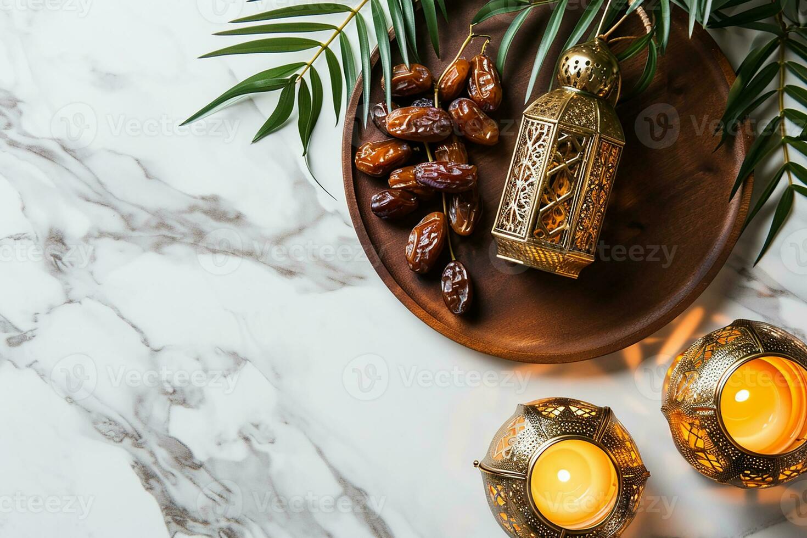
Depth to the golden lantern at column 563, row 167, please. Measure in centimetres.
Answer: It's 40.5 cm away.
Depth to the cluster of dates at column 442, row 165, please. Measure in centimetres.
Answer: It's 43.4 cm away.
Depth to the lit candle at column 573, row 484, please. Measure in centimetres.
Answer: It's 41.6 cm away.
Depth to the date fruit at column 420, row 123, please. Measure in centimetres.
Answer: It's 43.7 cm away.
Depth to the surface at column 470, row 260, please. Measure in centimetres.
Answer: It's 45.5 cm away.
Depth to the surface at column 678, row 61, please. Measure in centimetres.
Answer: It's 44.4 cm away.
